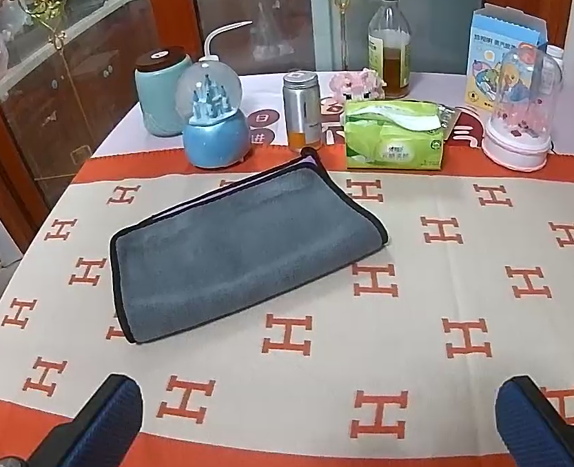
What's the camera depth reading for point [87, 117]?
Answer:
approx. 1075 mm
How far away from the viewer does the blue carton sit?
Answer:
approx. 584 mm
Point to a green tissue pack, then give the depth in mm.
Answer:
[393, 135], 535 mm
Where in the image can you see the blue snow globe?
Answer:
[214, 123]
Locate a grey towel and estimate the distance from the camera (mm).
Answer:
[242, 247], 477 mm
